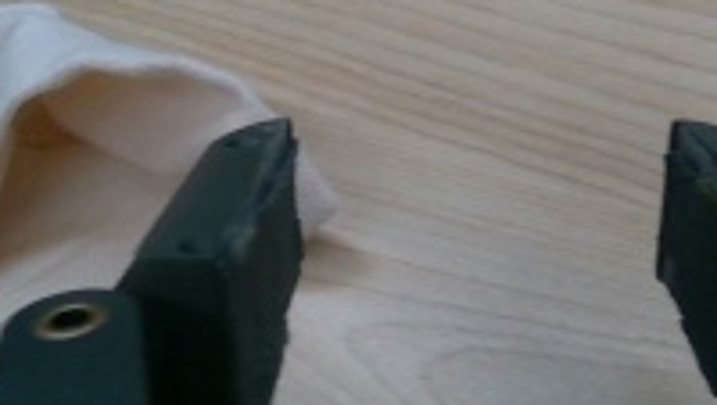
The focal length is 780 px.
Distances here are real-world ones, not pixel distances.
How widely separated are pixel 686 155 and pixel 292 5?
5.19 inches

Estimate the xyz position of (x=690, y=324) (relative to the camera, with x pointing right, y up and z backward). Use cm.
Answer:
(4.0, -1.4, -9.1)

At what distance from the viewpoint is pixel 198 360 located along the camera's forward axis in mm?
75

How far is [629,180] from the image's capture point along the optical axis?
0.146 metres

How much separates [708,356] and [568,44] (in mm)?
99

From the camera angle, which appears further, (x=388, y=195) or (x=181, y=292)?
(x=388, y=195)

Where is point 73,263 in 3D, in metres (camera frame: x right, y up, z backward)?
(-0.057, -0.012, -0.164)

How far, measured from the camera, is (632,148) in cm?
15.0

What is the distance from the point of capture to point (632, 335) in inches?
5.05

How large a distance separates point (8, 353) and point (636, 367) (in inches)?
3.73

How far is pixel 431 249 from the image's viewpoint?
147 millimetres

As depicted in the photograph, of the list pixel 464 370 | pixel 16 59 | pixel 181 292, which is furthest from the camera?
pixel 16 59

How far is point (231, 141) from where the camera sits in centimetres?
9.7

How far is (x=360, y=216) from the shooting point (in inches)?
6.12

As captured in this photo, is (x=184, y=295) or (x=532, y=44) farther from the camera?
(x=532, y=44)

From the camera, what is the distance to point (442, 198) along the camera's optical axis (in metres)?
0.153

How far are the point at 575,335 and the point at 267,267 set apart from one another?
67 millimetres

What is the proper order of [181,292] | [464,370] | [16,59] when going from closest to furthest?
[181,292] < [464,370] < [16,59]

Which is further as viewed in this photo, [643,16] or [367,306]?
[643,16]

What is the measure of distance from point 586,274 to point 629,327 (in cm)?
1.2

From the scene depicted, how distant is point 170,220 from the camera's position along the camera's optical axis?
79mm

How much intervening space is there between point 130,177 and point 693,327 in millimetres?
124

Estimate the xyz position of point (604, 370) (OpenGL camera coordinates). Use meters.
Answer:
(0.040, -0.027, -0.126)
